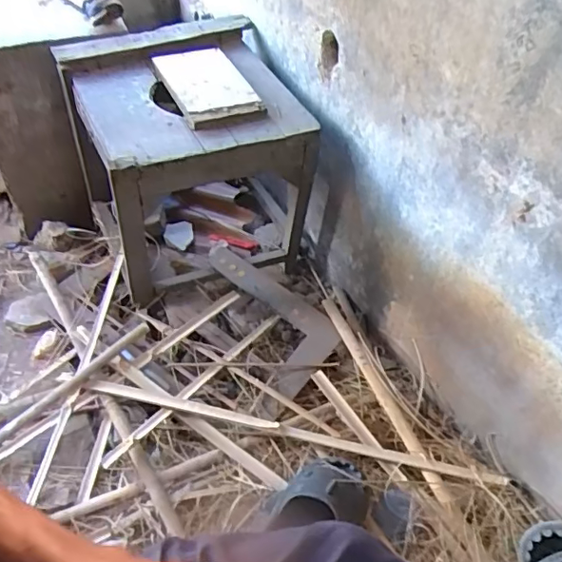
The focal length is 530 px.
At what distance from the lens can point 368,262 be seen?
1185mm

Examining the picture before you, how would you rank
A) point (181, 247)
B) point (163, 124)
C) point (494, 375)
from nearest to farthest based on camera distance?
point (494, 375)
point (163, 124)
point (181, 247)

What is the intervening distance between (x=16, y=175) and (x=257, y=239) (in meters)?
0.61

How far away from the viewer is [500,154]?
76.2cm

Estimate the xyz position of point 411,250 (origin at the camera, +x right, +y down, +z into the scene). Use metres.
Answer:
(0.248, -0.058, 1.024)

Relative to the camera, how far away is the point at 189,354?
113.4 centimetres

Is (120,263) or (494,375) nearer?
(494,375)

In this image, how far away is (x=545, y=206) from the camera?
727 millimetres

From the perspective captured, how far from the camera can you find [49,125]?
3.949 ft

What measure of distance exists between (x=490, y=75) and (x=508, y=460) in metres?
0.65

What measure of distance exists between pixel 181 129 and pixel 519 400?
0.77 m

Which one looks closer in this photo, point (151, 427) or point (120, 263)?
point (151, 427)

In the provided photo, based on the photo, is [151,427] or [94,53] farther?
[94,53]

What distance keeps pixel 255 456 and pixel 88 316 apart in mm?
477

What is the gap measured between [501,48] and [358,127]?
0.34 metres

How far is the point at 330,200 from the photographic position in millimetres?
1257

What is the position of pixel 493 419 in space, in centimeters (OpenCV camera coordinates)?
(38.3, 25.1, 96.4)

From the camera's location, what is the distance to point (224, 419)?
1.01m

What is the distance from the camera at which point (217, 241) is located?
141.0 centimetres

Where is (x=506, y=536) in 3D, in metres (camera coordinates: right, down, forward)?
(0.388, 0.441, 0.916)

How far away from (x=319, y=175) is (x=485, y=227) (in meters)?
0.49

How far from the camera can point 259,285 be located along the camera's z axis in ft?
4.10

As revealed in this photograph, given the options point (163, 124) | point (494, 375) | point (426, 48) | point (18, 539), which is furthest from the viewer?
point (163, 124)
